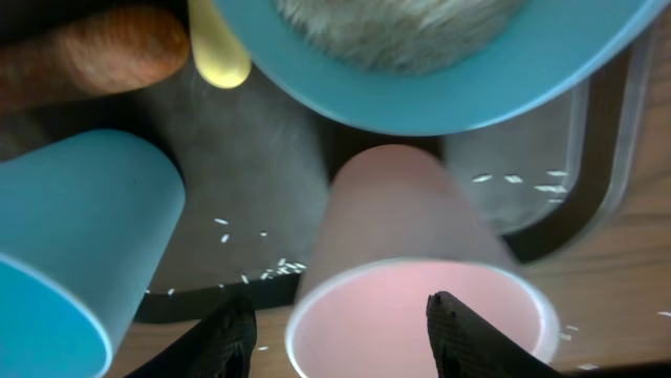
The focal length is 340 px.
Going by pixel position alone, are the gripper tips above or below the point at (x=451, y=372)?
Above.
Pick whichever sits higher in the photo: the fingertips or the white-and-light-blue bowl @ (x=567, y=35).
The white-and-light-blue bowl @ (x=567, y=35).
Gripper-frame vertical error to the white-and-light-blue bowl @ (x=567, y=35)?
6.9 centimetres up.
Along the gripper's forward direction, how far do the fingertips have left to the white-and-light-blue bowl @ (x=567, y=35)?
~3.1 centimetres.
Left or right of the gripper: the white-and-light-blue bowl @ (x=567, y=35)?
Right.
